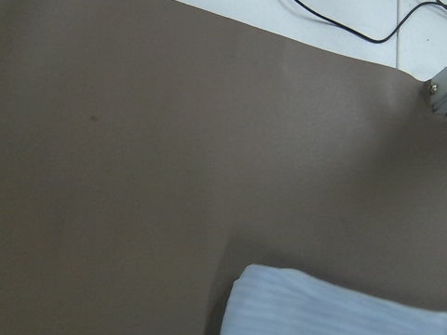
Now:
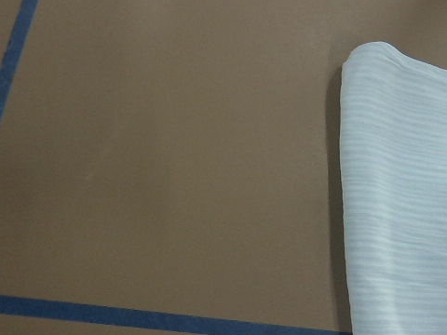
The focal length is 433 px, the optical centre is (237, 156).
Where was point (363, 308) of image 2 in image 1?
out of view
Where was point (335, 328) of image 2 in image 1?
out of view
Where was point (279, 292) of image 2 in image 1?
out of view
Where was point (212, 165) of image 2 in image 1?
out of view
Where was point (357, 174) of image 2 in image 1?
out of view
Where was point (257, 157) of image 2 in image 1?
out of view
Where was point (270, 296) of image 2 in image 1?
out of view
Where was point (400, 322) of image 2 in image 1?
out of view
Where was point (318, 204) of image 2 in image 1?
out of view
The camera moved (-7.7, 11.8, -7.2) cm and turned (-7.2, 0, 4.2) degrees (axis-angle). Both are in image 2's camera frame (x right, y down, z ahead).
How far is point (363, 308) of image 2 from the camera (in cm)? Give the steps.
Match in image 1: out of view, so can't triangulate
Depth ≈ 28.1 cm
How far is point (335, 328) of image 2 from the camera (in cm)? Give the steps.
Match in image 1: out of view, so can't triangulate
Depth ≈ 27.8 cm
